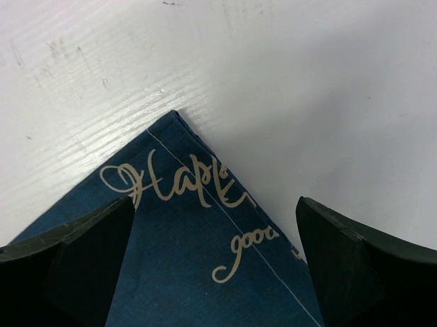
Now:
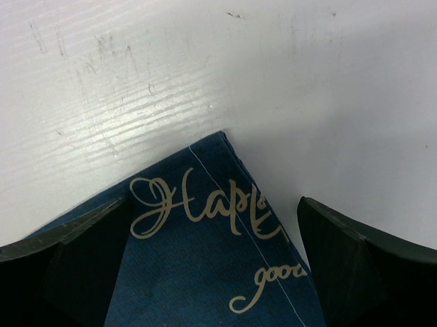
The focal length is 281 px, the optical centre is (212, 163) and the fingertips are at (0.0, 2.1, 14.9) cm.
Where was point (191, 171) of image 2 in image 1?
[154, 152]
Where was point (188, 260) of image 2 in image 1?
[166, 238]
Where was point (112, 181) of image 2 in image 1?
[84, 175]
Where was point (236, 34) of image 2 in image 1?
[173, 20]
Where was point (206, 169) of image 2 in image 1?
[167, 149]
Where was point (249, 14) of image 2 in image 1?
[183, 0]
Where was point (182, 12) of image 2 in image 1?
[122, 8]
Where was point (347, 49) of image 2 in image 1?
[278, 17]
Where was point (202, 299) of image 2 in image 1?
[186, 274]
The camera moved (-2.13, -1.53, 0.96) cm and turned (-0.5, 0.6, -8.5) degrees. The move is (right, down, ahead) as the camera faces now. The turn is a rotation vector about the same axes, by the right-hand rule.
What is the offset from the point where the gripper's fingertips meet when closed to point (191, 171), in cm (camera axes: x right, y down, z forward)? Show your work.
Match in image 1: (154, 152)
Lens distortion: small
Without the rotation = (154, 152) rotated by (0.5, -0.6, 8.5) degrees = (153, 141)
Parallax in x = 153 - 191 = -38 px
Pixels from centre = 153 - 212 = -59 px
Depth = (focal length × move right - pixels from centre × move ahead) / parallax = (281 × (-2.13) - (-59) × 0.96) / (-38) = (-598.53 - (-56.64)) / (-38) = -541.89 / (-38) = 14.3 cm
Right of the camera = (x - centre x) × depth / focal length = (191 - 212) × 14.3 / 281 = -1.1 cm
Down from the camera = (y - centre y) × depth / focal length = (171 - 163) × 14.3 / 281 = 0.4 cm
From the fingertips = (right, down, depth) - fingertips = (-1.1, 0.4, 14.3) - (0.0, 2.1, 14.9) = (-1.1, -1.7, -0.6) cm
Between the fingers? maybe
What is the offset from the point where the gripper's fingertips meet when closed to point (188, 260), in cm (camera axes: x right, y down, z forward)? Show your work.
Match in image 1: (166, 238)
Lens distortion: small
Without the rotation = (166, 238) rotated by (0.5, -0.6, 8.5) degrees = (153, 228)
Parallax in x = 153 - 188 = -35 px
Pixels from centre = 153 - 212 = -59 px
Depth = (focal length × move right - pixels from centre × move ahead) / parallax = (281 × (-2.13) - (-59) × 0.96) / (-35) = (-598.53 - (-56.64)) / (-35) = -541.89 / (-35) = 15.5 cm
Right of the camera = (x - centre x) × depth / focal length = (188 - 212) × 15.5 / 281 = -1.3 cm
Down from the camera = (y - centre y) × depth / focal length = (260 - 163) × 15.5 / 281 = 5.4 cm
From the fingertips = (right, down, depth) - fingertips = (-1.3, 5.4, 15.5) - (0.0, 2.1, 14.9) = (-1.3, 3.3, 0.6) cm
Between the fingers? no
